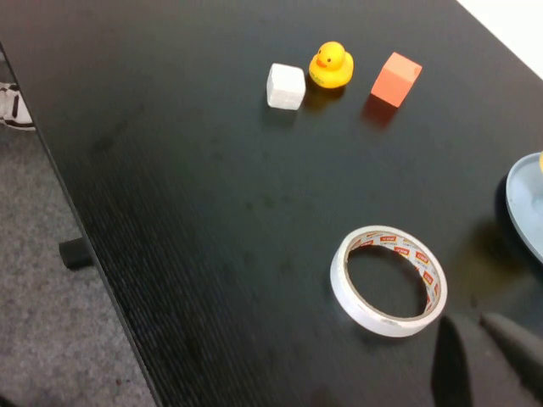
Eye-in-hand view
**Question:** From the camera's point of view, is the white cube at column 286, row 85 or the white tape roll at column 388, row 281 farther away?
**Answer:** The white cube, by depth.

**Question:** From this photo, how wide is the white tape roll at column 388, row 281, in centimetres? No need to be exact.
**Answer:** The white tape roll at column 388, row 281: about 9 cm.

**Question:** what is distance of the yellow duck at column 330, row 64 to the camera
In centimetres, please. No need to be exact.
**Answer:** Maybe 50 cm.

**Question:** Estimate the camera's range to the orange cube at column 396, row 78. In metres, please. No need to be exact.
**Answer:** The depth is 0.51 m.

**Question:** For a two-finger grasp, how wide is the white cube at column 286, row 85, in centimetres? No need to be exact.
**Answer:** Probably around 4 cm.

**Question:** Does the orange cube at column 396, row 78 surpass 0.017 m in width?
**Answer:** Yes

